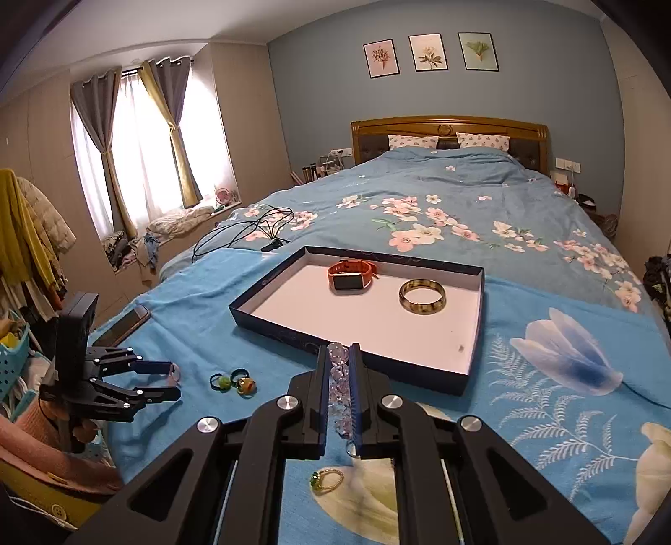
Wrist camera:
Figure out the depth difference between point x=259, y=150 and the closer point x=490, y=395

Something like 88.4 inches.

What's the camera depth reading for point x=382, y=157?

73.0 inches from the camera.

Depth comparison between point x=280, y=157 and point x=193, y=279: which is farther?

My answer is point x=280, y=157.

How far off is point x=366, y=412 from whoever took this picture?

Approximately 2.8 inches.

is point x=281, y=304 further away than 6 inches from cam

yes

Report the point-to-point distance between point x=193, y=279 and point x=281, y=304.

I'd say 10.2 inches.

